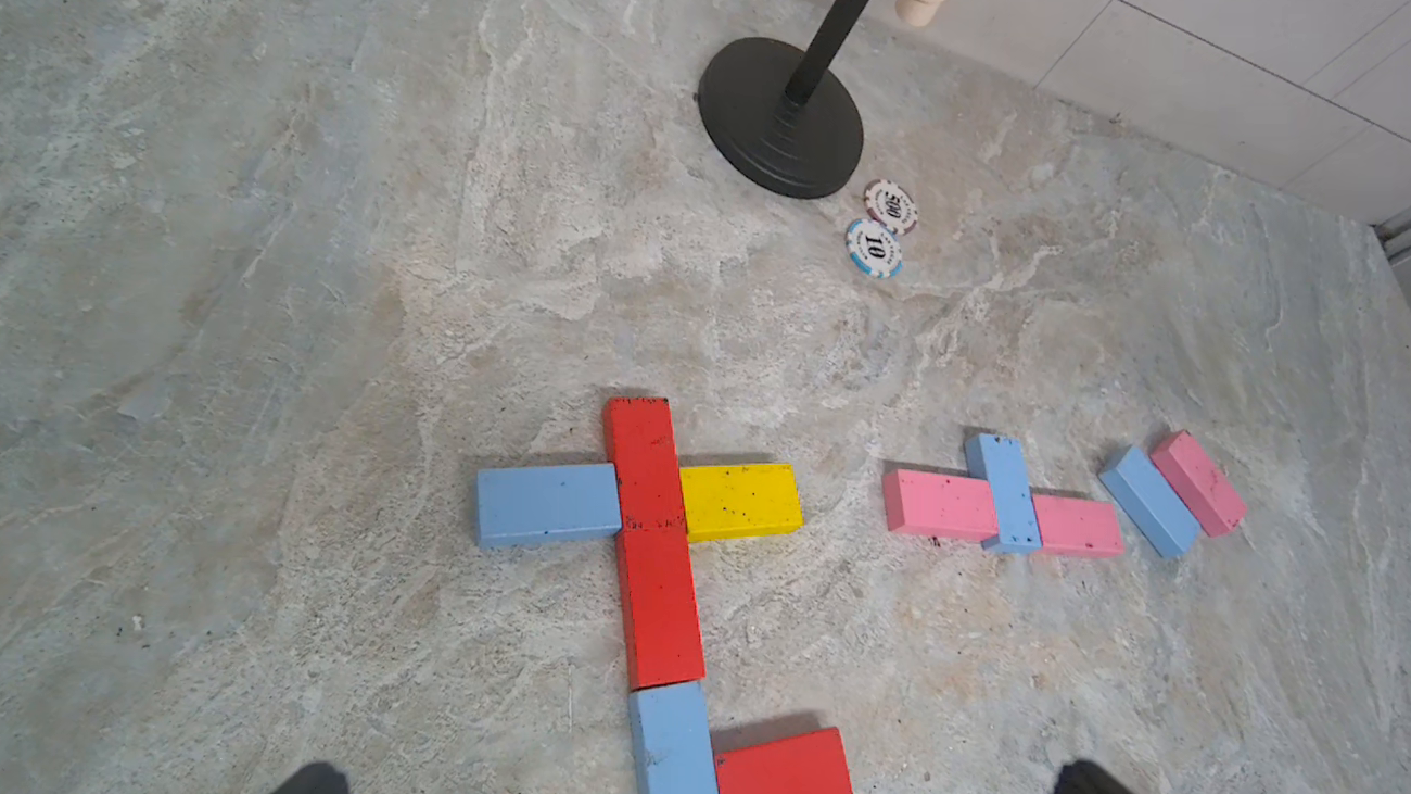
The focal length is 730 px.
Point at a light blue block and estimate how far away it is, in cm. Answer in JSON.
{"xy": [671, 732], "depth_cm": 28.9}
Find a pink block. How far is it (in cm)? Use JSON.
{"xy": [1184, 465], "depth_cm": 46.3}
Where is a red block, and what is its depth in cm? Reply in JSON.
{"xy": [779, 782], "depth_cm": 29.7}
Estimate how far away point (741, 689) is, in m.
0.321
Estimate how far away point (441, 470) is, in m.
0.313
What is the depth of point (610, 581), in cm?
31.9
